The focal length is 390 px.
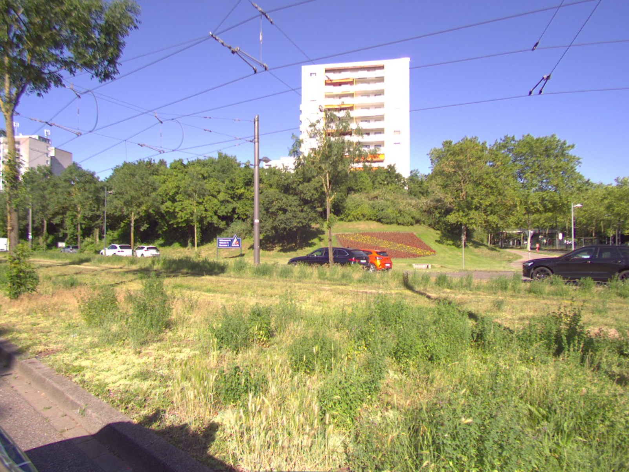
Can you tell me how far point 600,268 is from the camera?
1573cm

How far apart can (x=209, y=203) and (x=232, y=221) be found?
810cm

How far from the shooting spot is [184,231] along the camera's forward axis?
4903cm

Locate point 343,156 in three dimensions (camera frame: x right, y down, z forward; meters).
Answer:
(1.33, -3.55, 18.02)

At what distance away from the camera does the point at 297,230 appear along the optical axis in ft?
131

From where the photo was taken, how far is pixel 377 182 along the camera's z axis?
57.1 metres

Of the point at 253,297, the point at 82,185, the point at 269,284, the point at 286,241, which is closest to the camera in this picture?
the point at 253,297

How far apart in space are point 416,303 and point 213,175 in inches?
2064

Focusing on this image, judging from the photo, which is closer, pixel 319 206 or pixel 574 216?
pixel 319 206

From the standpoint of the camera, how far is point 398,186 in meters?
56.6

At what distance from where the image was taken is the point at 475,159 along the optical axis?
3970 cm

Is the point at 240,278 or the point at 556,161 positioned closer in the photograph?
the point at 240,278

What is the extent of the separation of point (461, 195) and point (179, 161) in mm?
32648

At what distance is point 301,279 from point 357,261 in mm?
3333

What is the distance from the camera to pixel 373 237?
140ft

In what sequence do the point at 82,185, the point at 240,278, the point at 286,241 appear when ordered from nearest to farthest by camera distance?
the point at 240,278 → the point at 82,185 → the point at 286,241

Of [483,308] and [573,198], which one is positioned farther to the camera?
[573,198]

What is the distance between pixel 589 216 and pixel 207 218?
6817 centimetres

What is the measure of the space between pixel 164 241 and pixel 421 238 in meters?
34.2

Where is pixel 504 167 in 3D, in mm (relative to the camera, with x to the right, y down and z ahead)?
(18529, -6528, 38914)

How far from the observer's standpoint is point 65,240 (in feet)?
213

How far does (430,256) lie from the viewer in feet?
121

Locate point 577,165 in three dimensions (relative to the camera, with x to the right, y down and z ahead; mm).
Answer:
(43629, -11393, 66529)
